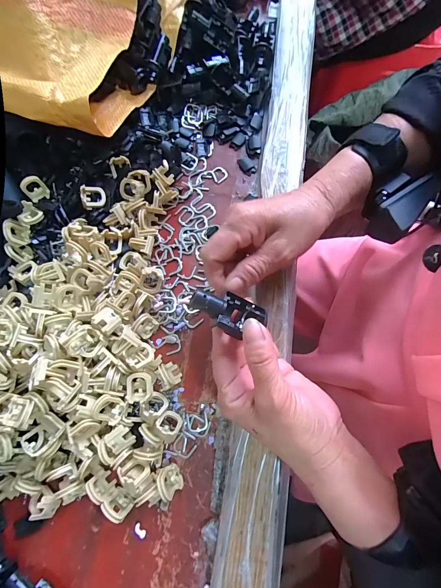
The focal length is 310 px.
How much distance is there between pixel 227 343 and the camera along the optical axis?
21.9cm

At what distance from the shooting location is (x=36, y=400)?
0.245 meters

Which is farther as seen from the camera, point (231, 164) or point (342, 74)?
point (342, 74)

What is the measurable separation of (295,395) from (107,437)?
166 mm

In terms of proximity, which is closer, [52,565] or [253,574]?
[253,574]

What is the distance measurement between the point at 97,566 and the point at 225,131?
1.449ft

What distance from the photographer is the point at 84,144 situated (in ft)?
1.124

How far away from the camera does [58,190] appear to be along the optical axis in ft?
1.109

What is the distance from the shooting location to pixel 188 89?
0.360m

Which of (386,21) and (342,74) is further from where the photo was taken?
(342,74)

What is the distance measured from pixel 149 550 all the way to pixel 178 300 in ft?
0.709

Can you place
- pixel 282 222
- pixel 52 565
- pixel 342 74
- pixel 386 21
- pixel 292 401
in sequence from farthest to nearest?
pixel 342 74
pixel 386 21
pixel 52 565
pixel 282 222
pixel 292 401

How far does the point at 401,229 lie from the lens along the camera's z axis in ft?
0.798

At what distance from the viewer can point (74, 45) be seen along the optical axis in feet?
1.053

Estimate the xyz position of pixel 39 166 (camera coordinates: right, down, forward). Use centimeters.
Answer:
(-19.9, -14.1, 33.7)

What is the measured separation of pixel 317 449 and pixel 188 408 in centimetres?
13.3

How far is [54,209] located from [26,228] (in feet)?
0.120

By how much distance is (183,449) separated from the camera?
27.6 centimetres

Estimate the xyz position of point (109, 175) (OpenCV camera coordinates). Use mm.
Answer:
(-125, -133, 342)

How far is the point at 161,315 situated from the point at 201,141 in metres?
0.209

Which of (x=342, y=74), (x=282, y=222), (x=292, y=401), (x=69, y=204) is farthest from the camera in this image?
(x=342, y=74)

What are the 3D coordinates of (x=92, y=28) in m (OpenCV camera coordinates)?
(-0.135, -0.280, 0.322)

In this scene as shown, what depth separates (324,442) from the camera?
0.194 metres
